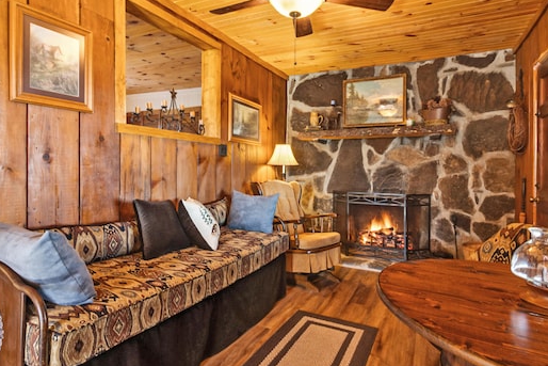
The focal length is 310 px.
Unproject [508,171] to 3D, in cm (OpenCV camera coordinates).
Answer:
(265, -14, 348)

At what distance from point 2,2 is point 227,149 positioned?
214 cm

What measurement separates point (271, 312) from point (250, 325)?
309 mm

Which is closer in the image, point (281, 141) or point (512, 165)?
point (512, 165)

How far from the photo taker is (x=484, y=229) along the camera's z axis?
362 cm

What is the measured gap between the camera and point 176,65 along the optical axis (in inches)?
172

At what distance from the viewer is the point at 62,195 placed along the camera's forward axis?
6.49 ft

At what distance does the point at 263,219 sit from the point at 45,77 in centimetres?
196

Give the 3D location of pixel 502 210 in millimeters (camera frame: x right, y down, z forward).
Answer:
(2606, 312, 3518)

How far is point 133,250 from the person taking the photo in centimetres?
225

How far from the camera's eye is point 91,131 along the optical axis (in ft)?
6.97

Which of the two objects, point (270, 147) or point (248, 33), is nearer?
point (248, 33)

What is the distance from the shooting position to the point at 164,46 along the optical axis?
3652 mm

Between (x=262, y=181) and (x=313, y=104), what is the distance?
142 centimetres

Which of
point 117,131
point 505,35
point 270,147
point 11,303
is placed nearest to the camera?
point 11,303

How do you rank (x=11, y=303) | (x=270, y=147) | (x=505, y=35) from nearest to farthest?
(x=11, y=303)
(x=505, y=35)
(x=270, y=147)

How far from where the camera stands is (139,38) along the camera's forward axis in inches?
135

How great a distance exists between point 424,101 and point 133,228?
11.8ft

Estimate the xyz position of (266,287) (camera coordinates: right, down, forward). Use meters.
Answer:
(-0.07, 0.88, 2.67)

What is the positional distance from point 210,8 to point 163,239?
201cm

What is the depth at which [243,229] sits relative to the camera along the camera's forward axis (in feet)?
10.0

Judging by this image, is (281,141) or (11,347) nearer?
(11,347)

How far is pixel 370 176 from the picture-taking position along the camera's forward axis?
4173 mm
